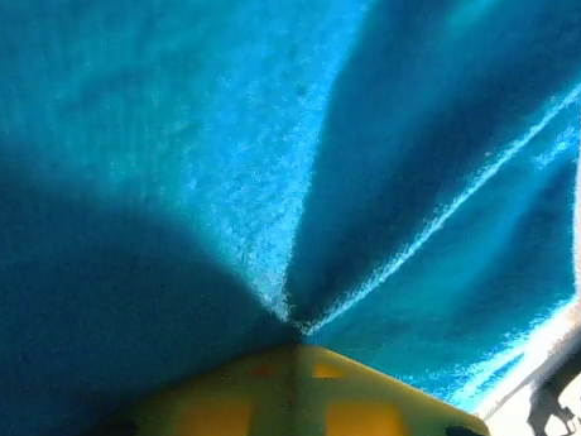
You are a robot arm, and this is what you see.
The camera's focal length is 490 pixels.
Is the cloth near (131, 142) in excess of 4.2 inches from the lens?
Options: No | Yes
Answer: No
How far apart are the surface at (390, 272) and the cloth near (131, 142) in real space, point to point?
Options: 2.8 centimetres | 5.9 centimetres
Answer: 5.9 centimetres
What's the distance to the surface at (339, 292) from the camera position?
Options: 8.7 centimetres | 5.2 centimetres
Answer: 8.7 centimetres
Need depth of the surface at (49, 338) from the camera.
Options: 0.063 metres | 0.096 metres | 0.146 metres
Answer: 0.063 metres
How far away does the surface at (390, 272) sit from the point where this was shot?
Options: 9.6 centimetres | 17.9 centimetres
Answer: 9.6 centimetres
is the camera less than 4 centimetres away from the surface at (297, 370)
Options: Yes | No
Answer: No
